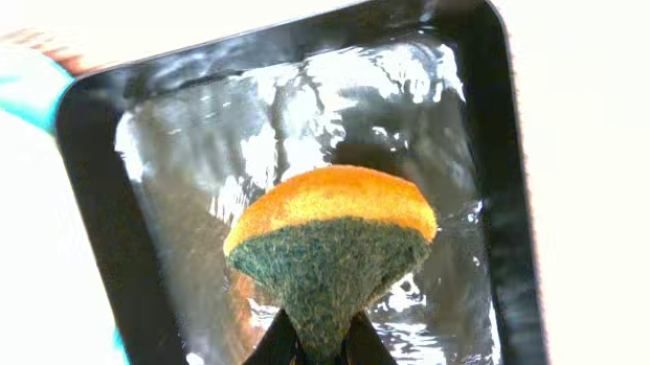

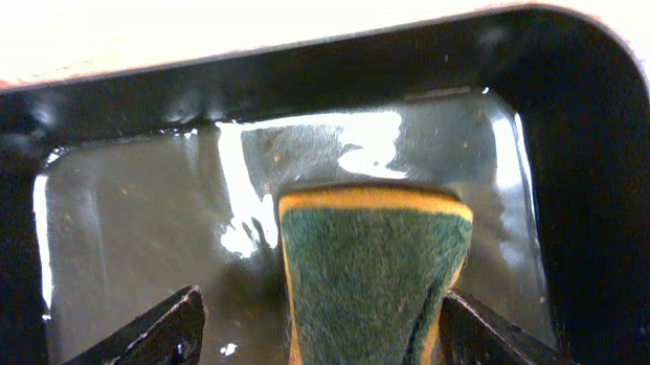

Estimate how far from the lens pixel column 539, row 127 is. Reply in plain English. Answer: Pixel column 539, row 127 appears at a camera distance of 0.106 m.
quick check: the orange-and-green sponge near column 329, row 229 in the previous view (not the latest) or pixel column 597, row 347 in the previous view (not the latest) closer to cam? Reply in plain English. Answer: Weighing the orange-and-green sponge near column 329, row 229 in the previous view (not the latest) against pixel column 597, row 347 in the previous view (not the latest) for camera distance, the nearer is the orange-and-green sponge near column 329, row 229 in the previous view (not the latest).
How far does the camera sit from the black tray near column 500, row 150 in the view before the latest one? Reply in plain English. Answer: Along the camera's viewing axis, the black tray near column 500, row 150 in the view before the latest one is 0.138 m out.
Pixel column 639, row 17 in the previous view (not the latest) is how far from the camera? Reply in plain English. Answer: Pixel column 639, row 17 in the previous view (not the latest) is at a depth of 0.148 m.
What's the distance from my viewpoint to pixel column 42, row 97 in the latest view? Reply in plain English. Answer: Relative to the camera, pixel column 42, row 97 in the latest view sits at a depth of 0.092 m.
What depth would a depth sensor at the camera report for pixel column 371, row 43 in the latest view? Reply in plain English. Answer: Seen from the camera, pixel column 371, row 43 in the latest view lies at a depth of 0.086 m.
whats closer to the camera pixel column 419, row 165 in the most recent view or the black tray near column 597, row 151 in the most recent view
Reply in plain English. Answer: Of pixel column 419, row 165 in the most recent view and the black tray near column 597, row 151 in the most recent view, the camera is closer to the black tray near column 597, row 151 in the most recent view.
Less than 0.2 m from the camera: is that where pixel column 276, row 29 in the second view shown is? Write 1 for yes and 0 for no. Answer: 1
